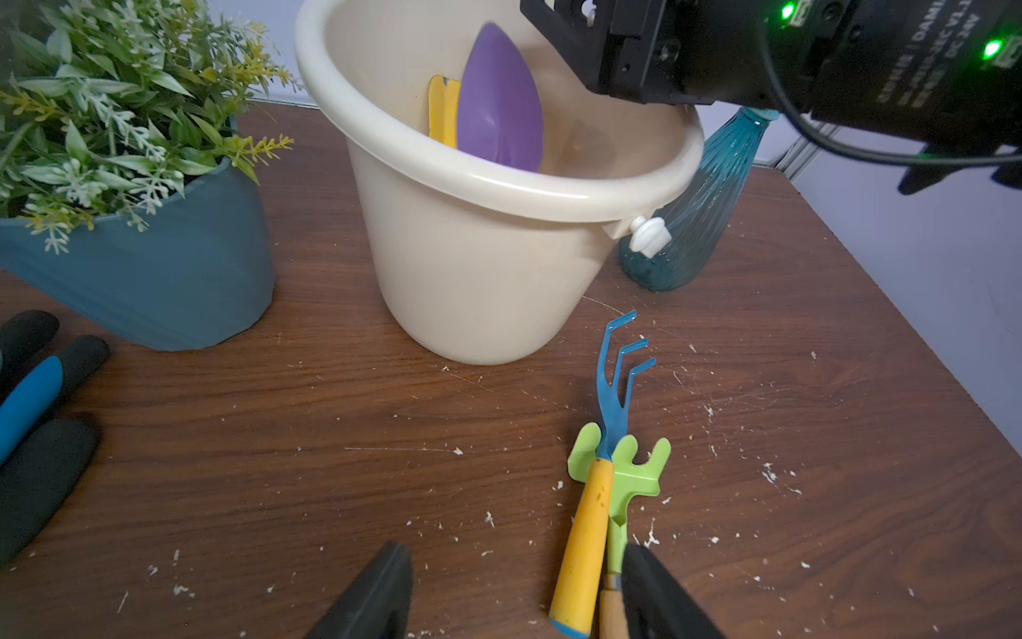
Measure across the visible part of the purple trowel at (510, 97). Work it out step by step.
Actual span ≈ 6.0 cm
Edges: (460, 91), (539, 101)
Span in the image = √((539 - 460)² + (101 - 91)²) = 80 px
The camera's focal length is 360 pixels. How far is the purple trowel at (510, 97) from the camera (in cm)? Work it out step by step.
Depth = focal length · actual span / span in the image = 360 · 6.0 / 80 = 27.0 cm
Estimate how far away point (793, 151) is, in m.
0.67
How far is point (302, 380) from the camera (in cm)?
26.4
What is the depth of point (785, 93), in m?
0.14
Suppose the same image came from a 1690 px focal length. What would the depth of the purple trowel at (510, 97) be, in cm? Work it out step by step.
Depth = focal length · actual span / span in the image = 1690 · 6.0 / 80 = 126.8 cm
